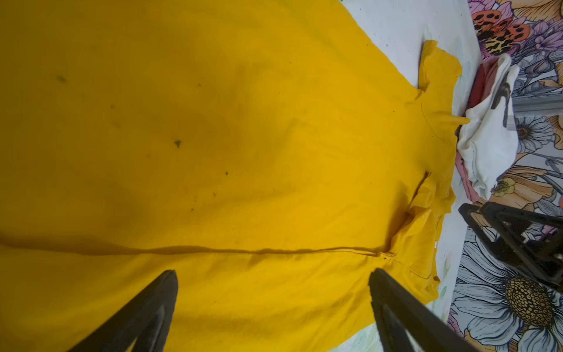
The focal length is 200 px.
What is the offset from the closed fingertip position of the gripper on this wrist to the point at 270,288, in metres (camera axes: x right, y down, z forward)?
(-0.003, 0.046, 0.078)

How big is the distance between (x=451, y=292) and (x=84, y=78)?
830 millimetres

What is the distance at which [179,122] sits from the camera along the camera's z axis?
12.3 centimetres

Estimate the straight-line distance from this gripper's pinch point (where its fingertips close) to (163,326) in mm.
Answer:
49

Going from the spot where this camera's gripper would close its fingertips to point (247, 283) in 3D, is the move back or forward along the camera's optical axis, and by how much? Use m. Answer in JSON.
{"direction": "forward", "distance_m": 0.063}

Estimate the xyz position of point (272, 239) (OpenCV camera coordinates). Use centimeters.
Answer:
(-0.2, 5.7, 17.1)

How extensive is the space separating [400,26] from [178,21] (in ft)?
0.943

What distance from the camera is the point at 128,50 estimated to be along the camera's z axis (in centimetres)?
10.5

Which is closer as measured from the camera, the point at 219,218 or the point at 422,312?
the point at 422,312

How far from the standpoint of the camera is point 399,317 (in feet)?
0.244

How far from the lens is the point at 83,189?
101 millimetres

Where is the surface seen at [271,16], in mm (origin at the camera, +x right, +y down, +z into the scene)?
(-2, -109, 150)

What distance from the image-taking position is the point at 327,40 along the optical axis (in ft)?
0.609

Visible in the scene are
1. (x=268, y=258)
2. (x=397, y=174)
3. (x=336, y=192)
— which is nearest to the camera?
(x=268, y=258)

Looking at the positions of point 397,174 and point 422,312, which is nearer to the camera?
point 422,312

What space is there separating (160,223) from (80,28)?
10.1cm

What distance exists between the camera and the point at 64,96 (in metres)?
0.094

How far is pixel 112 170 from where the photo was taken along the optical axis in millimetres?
107

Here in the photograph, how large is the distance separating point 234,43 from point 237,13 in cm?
1.9

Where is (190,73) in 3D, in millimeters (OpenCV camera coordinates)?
(-52, -56, 123)

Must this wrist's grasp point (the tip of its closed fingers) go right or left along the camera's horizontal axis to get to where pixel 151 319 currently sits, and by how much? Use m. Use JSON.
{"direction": "left", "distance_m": 0.047}

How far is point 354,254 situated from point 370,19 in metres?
0.258

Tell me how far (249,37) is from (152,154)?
100mm

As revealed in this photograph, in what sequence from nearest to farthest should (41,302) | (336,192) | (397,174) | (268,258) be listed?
(41,302), (268,258), (336,192), (397,174)

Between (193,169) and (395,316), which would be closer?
(395,316)

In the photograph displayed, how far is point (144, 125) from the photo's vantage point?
4.43 inches

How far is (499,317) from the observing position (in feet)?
1.788
